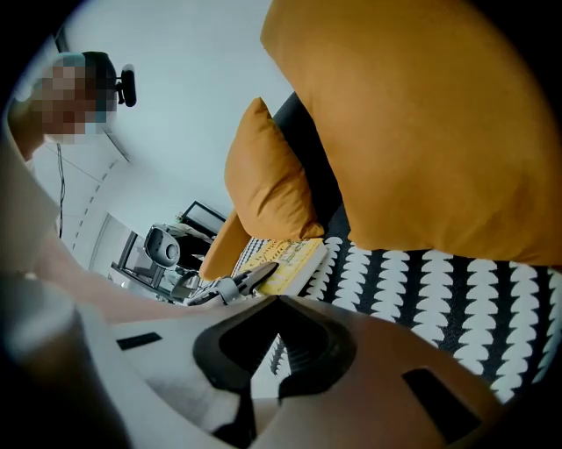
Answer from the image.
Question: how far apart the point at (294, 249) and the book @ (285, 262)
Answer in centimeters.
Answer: 3.8 cm

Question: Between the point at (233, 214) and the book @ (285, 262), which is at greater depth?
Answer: the point at (233, 214)

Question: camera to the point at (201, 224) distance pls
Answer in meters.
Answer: 1.810 m

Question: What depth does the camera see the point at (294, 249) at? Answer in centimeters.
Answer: 30.4 cm

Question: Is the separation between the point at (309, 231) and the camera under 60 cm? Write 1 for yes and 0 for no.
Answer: 1

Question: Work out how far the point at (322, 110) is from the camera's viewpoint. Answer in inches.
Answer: 5.2 in

